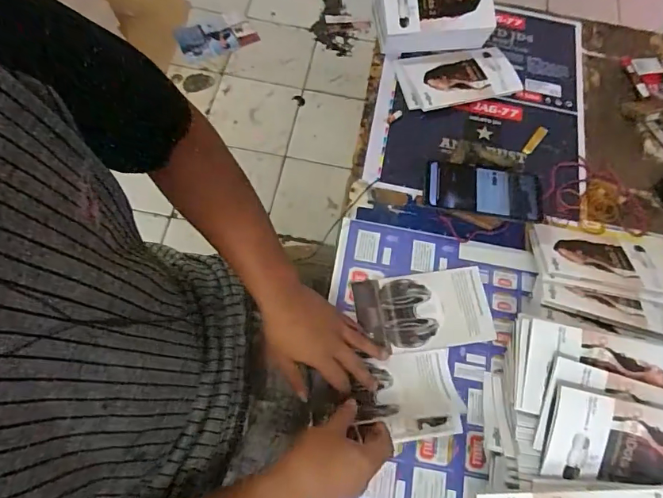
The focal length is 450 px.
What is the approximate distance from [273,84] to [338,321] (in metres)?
1.372

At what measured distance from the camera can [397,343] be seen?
0.572m

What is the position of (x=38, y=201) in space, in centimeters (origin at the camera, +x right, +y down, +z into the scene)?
(-16.7, -2.7, 25.5)

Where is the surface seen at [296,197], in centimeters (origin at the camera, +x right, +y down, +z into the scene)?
(-12.0, -17.4, 151.9)

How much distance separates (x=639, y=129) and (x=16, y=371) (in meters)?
0.872

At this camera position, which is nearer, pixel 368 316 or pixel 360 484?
pixel 360 484

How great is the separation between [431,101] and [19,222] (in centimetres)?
61.3

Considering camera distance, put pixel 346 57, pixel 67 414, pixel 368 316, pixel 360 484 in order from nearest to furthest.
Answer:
1. pixel 67 414
2. pixel 360 484
3. pixel 368 316
4. pixel 346 57

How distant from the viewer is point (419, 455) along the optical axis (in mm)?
525

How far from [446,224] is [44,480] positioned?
530 millimetres

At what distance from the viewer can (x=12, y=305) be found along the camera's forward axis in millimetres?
240

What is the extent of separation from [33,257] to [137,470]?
0.220 metres

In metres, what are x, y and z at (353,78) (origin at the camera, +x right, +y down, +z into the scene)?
(0.082, -0.637, 1.670)

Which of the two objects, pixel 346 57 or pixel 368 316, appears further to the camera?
pixel 346 57

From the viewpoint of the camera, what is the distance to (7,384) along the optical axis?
247mm

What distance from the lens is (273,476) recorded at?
414 millimetres

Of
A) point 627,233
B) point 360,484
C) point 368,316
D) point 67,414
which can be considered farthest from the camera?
point 627,233

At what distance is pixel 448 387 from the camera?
54.6 cm

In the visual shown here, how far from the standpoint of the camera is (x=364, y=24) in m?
1.821

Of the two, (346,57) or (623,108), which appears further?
(346,57)

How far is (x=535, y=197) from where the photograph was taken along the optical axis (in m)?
0.604

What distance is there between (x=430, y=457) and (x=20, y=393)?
0.429 m

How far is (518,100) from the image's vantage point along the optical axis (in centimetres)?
73.7
